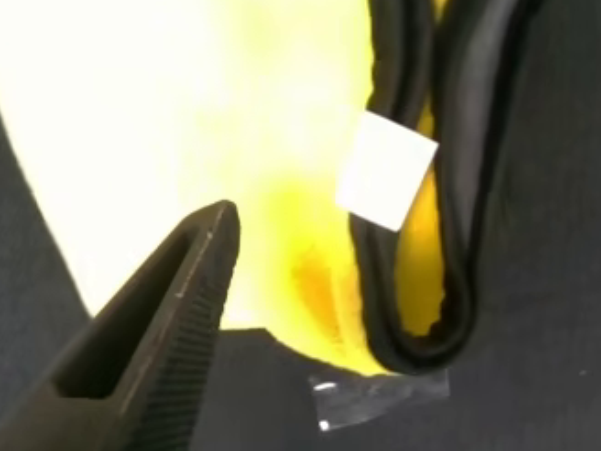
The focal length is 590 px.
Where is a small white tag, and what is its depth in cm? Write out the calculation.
Pixel: (389, 160)
Endpoints: (361, 217), (400, 126)
Apparent size = √((400 − 361)² + (217 − 126)²) = 99 px
Actual size ≈ 3.2 cm
Distance = focal length × actual size ÷ apparent size = 590 × 3.2 ÷ 99 = 19.1 cm
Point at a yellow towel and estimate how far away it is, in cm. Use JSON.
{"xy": [176, 66], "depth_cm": 17.8}
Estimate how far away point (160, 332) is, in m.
0.092
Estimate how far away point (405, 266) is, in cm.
21.3
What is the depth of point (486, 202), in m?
0.214
